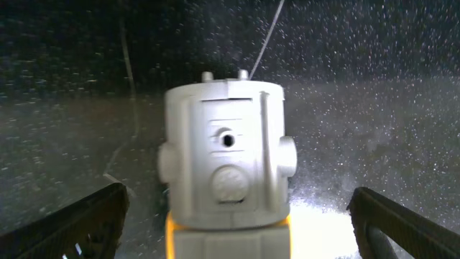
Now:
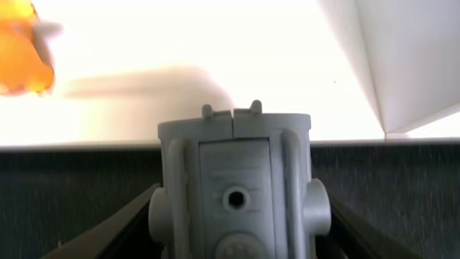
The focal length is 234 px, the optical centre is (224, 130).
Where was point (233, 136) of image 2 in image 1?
moved
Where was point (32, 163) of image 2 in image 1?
out of view
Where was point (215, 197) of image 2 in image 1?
moved
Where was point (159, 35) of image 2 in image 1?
out of view
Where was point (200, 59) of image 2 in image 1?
out of view
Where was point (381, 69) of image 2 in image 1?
out of view
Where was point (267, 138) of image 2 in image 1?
moved
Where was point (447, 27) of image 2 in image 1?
out of view
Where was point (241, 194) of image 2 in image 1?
moved
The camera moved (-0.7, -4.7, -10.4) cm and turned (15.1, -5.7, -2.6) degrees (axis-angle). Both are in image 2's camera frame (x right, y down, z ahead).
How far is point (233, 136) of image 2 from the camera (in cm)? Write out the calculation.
Same point in image 1: it moved, so can't triangulate
Estimated depth ~ 7.1 cm
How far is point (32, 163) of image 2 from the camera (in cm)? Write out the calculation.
Same point in image 1: out of view, so can't triangulate
Estimated depth ~ 27.3 cm
